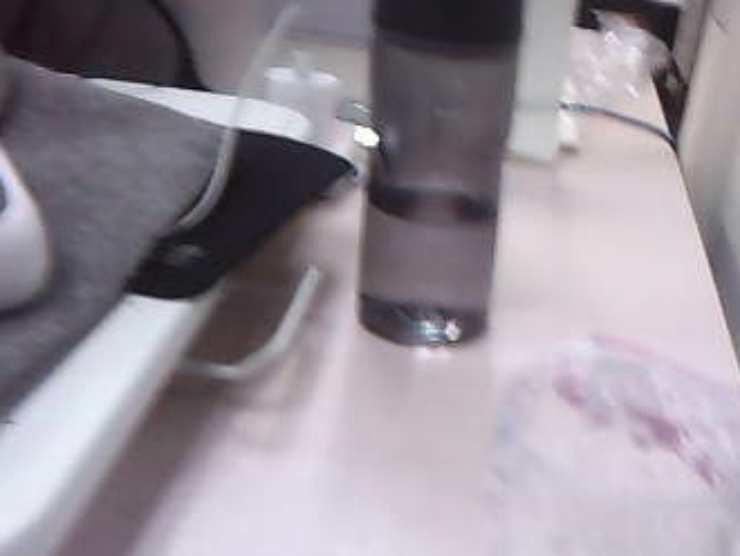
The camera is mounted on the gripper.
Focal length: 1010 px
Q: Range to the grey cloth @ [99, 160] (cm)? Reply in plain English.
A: The distance from the camera to the grey cloth @ [99, 160] is 49 cm.
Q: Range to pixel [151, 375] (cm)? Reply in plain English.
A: The distance from the camera to pixel [151, 375] is 38 cm.
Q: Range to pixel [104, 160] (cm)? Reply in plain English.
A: The distance from the camera to pixel [104, 160] is 50 cm.
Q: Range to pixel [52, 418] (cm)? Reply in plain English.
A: The distance from the camera to pixel [52, 418] is 34 cm.
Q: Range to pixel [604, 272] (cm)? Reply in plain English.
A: The distance from the camera to pixel [604, 272] is 62 cm.
